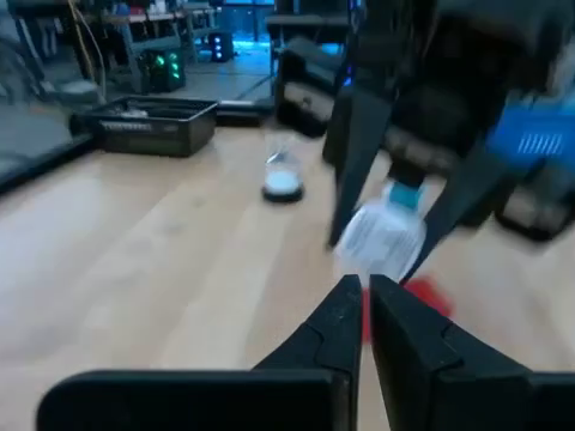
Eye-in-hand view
### What is the direct line distance between the spot at pixel (294, 229) and the spot at pixel (542, 59)? I need it in cm.
23.6

### How much distance lies between the spot at pixel (7, 277) and the spot at pixel (521, 250), point to point? I need it in cm.
40.6

### For the spot at pixel (296, 352) and the spot at pixel (542, 59), whose distance to the camera is larger?
spot at pixel (542, 59)

### From the camera's point of view, is the spot at pixel (294, 229) more than 52 cm away?
no

### Need depth of the spot at pixel (525, 49) from the camera. I need it in cm.
16.0

### I'm wondering how far the spot at pixel (525, 49) is from the spot at pixel (296, 352). I need it in cm.
17.0

